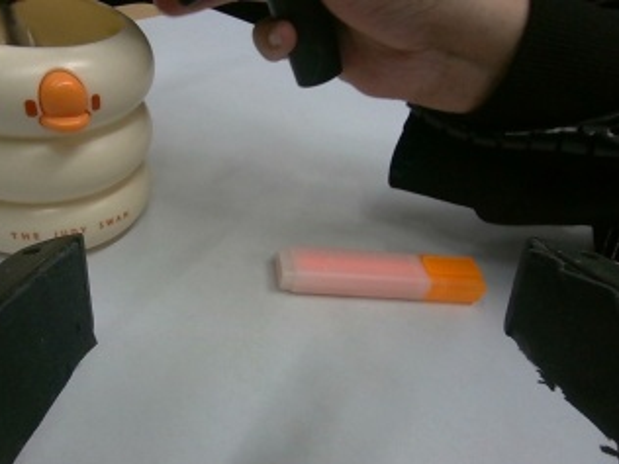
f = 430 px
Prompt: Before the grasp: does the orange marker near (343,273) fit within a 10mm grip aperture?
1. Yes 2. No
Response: 2. No

